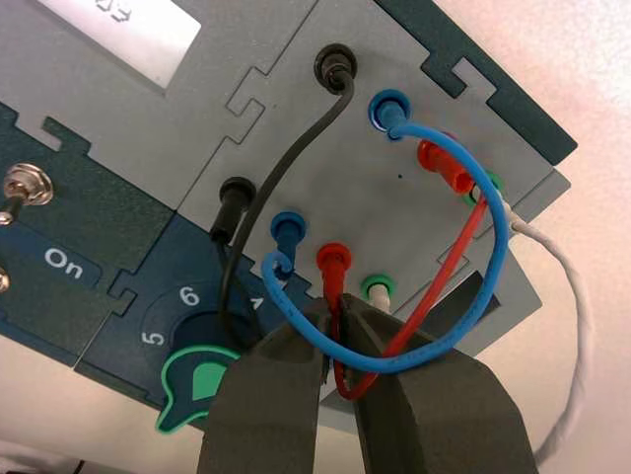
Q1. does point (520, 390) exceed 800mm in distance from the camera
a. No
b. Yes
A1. a

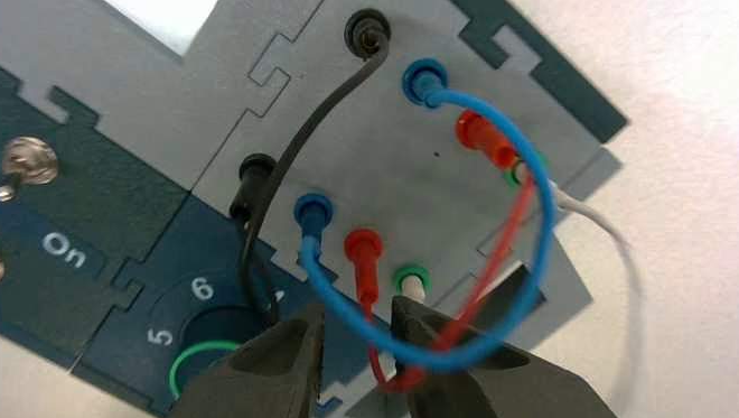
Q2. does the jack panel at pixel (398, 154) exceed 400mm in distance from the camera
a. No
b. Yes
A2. a

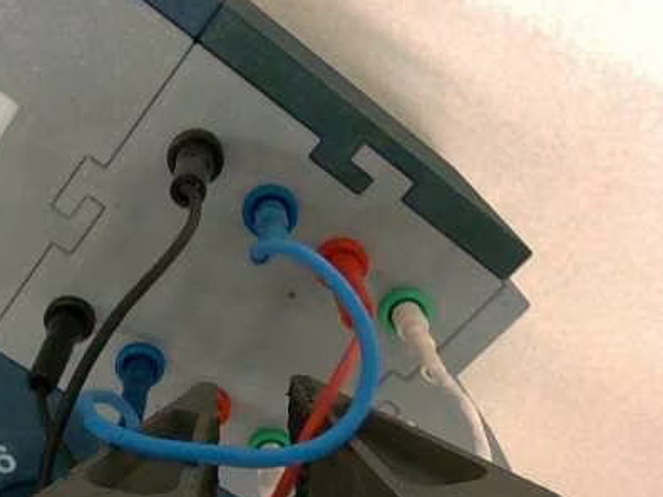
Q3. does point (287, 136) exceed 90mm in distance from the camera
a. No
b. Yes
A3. b

